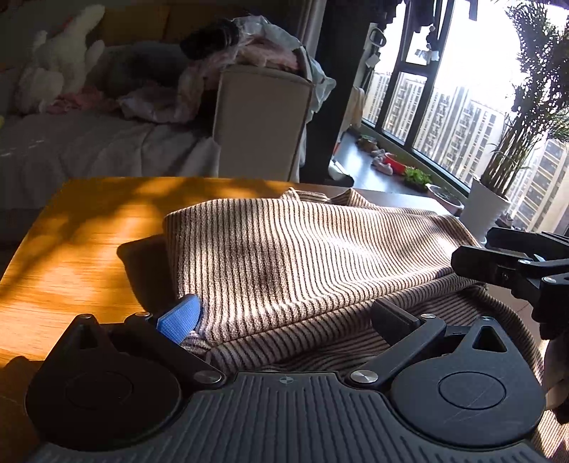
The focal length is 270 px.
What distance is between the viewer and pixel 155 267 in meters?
0.179

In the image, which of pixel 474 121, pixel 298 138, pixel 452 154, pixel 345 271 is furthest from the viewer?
pixel 452 154

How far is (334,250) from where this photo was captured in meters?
0.175

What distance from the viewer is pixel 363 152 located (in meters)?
2.708

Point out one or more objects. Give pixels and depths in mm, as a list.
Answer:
- wooden table (82, 256): 164 mm
- potted plant (491, 203): 1314 mm

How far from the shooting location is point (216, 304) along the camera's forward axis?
14.2 centimetres

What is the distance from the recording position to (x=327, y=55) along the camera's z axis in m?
0.971

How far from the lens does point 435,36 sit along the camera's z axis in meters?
1.807

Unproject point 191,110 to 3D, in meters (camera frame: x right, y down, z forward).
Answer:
(-0.257, -0.340, 0.639)

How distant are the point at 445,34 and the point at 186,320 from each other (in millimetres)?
3122

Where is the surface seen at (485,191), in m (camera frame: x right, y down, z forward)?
(1.275, -0.276, 1.317)

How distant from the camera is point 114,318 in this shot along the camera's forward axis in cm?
13.6

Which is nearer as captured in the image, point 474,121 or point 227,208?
point 227,208

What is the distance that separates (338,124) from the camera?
1.240 m

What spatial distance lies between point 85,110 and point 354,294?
107.1 centimetres

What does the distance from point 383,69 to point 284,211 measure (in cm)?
372.4

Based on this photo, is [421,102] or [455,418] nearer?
[455,418]

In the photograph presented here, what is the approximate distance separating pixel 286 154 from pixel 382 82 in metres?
3.141
